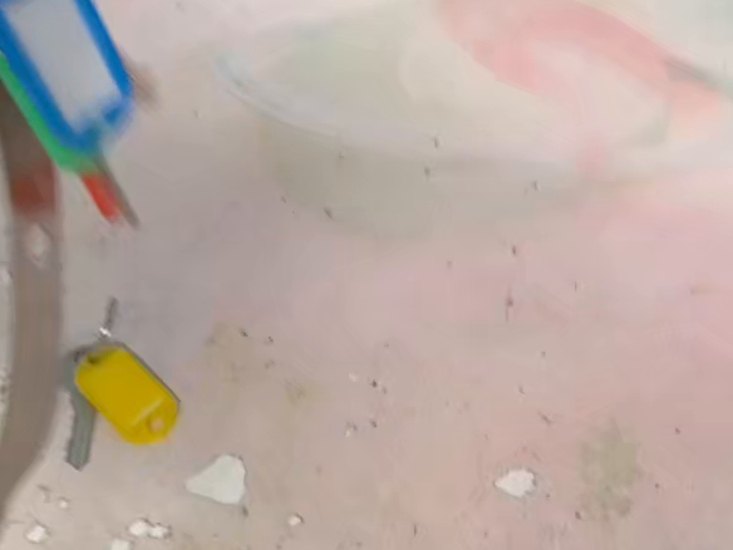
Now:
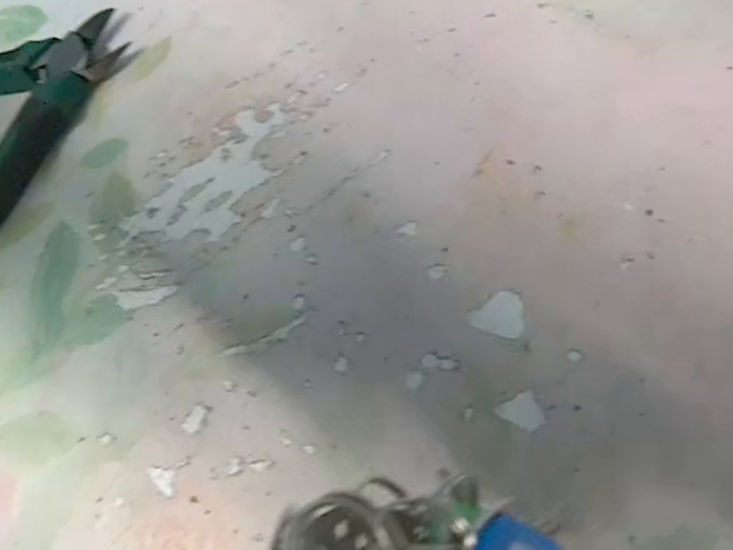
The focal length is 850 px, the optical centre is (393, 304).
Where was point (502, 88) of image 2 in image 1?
[242, 267]
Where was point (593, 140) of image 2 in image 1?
[324, 317]
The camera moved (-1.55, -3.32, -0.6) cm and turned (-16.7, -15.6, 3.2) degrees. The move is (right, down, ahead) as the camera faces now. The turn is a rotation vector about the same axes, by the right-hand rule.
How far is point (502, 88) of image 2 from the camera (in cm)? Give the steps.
In image 1: (242, 267)
Lens distortion: small, but non-square pixels can throw off triangulation
Depth ≈ 34.5 cm
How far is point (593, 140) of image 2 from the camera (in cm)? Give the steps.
In image 1: (324, 317)
Lens distortion: small, but non-square pixels can throw off triangulation
Depth ≈ 32.0 cm
